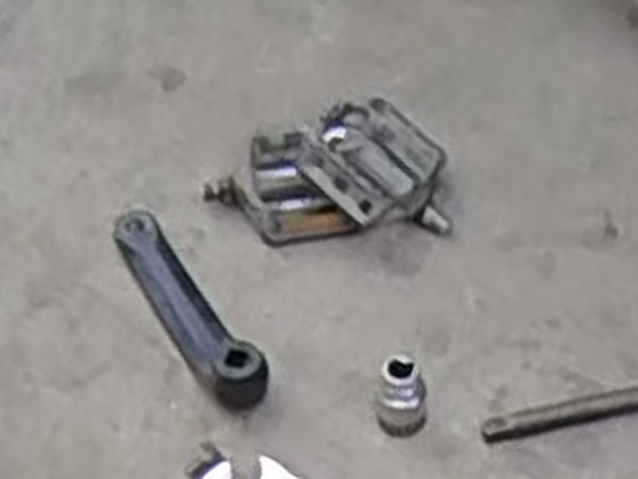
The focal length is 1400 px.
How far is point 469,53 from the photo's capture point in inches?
45.55

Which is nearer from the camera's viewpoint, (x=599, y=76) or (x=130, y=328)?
(x=130, y=328)

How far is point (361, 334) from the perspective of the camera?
0.962 m

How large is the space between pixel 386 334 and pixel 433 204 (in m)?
0.119

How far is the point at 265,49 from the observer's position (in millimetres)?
1184

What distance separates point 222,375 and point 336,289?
13.9 centimetres

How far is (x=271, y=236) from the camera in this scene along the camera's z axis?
3.347 ft

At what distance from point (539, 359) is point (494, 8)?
402mm

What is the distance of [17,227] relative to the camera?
1.049 m

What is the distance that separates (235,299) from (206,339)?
0.179 feet

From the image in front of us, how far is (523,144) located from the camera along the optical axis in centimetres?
108.4

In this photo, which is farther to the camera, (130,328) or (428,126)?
(428,126)

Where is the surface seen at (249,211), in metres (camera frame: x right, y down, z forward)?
(-0.050, -0.020, 1.032)

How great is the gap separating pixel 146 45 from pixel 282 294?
32.1cm

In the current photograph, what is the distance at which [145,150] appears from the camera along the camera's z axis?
110.9cm

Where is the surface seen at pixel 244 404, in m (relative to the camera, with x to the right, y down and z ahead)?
(-0.048, 0.106, 0.907)

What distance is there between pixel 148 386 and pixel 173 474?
2.97 inches

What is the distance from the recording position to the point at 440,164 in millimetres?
1054

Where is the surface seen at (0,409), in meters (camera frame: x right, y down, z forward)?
(-0.205, 0.110, 0.919)

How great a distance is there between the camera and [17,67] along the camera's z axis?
1.183m
